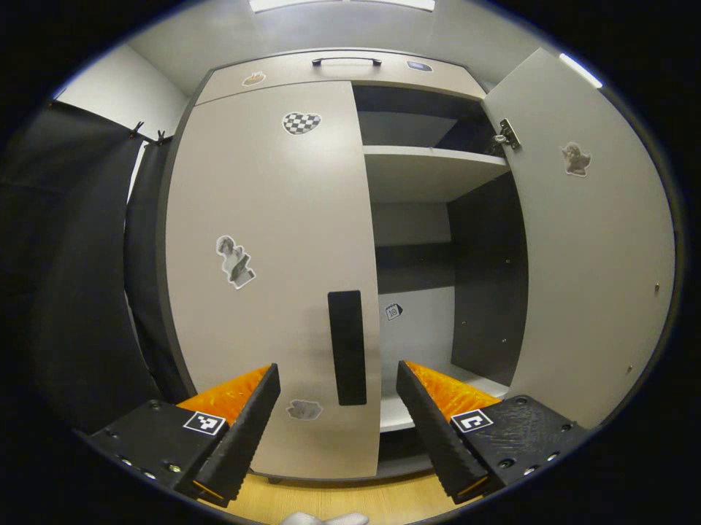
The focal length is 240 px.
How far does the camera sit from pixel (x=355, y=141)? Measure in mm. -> 121 millimeters
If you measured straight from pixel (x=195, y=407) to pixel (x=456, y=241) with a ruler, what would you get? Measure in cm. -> 29.2 centimeters
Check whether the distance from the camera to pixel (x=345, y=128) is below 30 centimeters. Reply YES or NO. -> YES
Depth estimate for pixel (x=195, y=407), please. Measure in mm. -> 66 millimeters
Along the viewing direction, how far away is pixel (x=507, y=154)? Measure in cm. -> 12.9 centimeters
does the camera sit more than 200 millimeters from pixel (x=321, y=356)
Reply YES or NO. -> NO
